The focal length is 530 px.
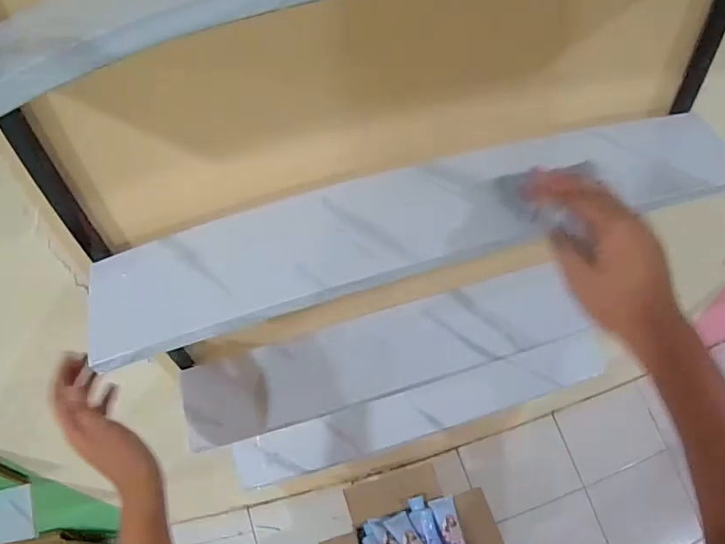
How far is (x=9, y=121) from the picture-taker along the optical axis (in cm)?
30.3

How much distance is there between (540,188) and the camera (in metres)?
0.382

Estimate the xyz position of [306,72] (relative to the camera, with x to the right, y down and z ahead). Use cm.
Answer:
(-4.3, -14.7, 37.2)

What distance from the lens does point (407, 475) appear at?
1146 mm

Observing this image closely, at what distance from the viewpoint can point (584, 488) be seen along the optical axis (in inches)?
50.03

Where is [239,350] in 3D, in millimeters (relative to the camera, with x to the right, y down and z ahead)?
(-147, 91, 618)

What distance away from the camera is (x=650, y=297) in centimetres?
32.6

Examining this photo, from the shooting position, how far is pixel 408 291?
24.62 inches

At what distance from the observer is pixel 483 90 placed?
42.0cm

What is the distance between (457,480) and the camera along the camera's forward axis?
3.830 ft

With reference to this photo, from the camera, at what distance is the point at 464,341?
0.604 meters

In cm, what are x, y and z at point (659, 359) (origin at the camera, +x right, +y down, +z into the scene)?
(20.3, 5.6, 31.9)
